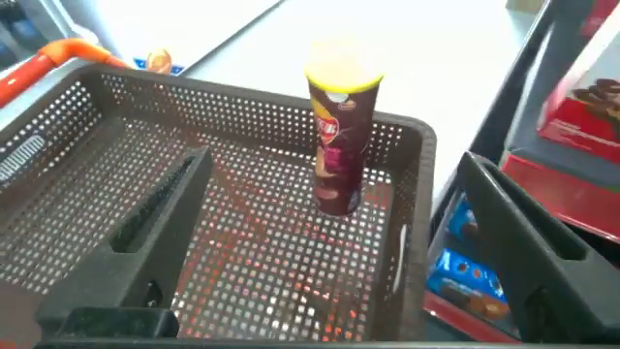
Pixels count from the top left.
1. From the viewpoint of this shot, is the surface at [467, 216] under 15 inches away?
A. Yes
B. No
B.
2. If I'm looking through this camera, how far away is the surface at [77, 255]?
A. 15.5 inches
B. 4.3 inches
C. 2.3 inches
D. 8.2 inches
A.
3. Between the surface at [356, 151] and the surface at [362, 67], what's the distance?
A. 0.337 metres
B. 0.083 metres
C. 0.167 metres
B.
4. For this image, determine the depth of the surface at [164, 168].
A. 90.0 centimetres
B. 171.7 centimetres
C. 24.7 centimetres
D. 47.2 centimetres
D.
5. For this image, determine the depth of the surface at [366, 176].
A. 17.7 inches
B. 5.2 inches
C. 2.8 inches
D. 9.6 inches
A.
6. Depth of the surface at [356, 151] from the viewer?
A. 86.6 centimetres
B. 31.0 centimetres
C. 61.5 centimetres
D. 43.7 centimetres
B.
